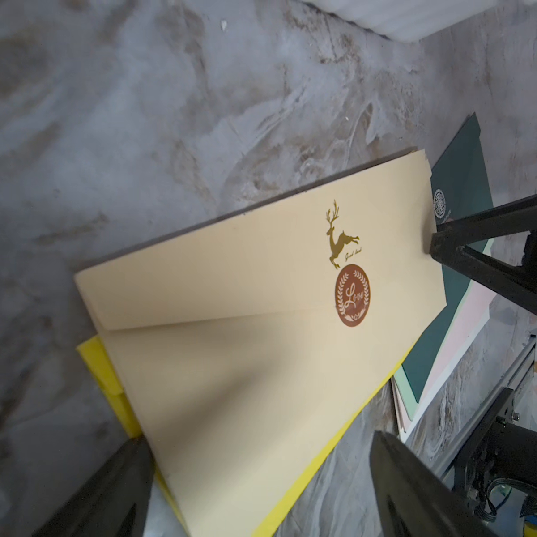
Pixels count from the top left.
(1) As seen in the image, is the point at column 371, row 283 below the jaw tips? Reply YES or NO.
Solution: NO
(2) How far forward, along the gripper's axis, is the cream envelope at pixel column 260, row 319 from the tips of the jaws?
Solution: approx. 3.9 cm
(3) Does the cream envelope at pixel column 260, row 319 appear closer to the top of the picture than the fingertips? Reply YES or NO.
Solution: YES
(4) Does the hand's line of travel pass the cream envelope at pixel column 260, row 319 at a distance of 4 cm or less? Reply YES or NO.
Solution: YES
